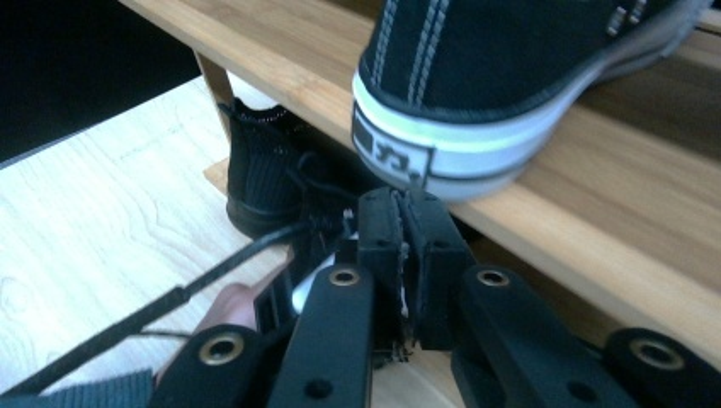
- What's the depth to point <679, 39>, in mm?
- In camera coordinates, point <679, 39> has a depth of 193 mm.
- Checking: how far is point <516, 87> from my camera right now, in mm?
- The z-distance from the camera to point <516, 87> is 101 mm.
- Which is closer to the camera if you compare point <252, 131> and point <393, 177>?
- Weighing point <252, 131> against point <393, 177> for camera distance, the nearer is point <393, 177>.
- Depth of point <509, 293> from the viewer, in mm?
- Along the camera's viewing axis, point <509, 293> is 68 mm out.
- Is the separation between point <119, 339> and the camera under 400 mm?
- yes
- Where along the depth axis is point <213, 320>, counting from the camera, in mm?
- The estimated depth of point <213, 320> from the camera is 219 mm.
